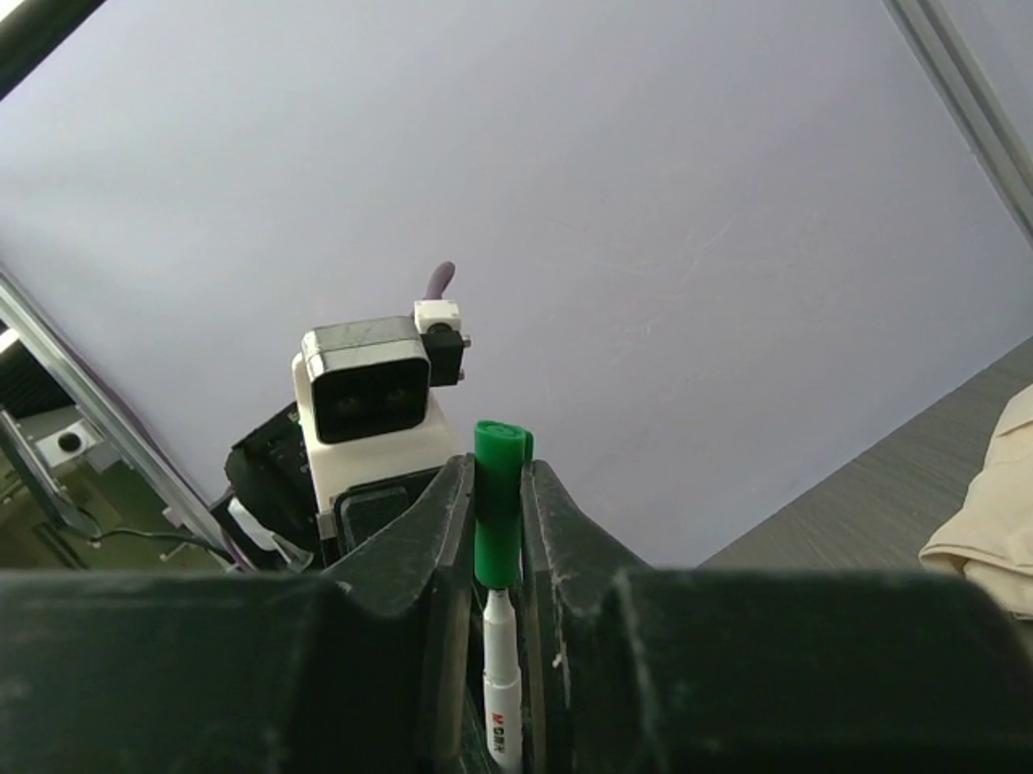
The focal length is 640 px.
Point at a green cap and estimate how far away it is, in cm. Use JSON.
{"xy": [504, 447], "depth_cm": 13.7}
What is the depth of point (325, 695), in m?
0.039
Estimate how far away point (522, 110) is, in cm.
72.0
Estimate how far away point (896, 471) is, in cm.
65.6
